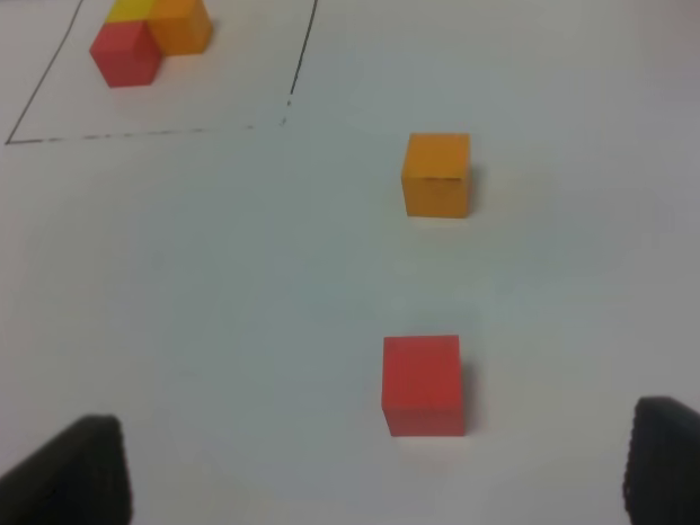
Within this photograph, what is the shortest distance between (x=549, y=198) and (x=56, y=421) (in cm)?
34.6

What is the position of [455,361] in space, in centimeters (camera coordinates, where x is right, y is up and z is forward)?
(5.5, -5.1, 35.3)

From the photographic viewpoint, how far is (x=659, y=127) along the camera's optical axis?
0.484 metres

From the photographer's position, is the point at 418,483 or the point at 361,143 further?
the point at 361,143

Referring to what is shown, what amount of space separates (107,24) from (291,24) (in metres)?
0.165

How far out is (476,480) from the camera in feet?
1.149

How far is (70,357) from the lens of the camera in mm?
446

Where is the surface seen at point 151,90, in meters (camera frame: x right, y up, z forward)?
(-0.180, 0.156, 0.620)

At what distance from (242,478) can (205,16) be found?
441mm

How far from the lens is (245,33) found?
65.3cm

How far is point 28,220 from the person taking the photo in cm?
53.7

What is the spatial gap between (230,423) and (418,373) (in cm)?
12.0

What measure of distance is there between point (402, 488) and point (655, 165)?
0.909 feet

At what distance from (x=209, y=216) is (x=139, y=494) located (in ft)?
0.681

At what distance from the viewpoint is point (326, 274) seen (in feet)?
1.486

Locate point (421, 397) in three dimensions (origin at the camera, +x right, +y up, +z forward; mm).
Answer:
(36, -69, 346)

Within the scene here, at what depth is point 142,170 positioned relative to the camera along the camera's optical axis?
552 mm

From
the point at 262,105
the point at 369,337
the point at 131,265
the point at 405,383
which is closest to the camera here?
the point at 405,383

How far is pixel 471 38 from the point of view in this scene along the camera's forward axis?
58.7cm

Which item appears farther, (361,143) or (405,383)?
(361,143)

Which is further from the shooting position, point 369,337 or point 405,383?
point 369,337

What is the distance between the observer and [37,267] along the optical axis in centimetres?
50.4

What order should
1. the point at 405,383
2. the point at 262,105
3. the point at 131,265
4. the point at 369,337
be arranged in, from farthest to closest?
the point at 262,105, the point at 131,265, the point at 369,337, the point at 405,383
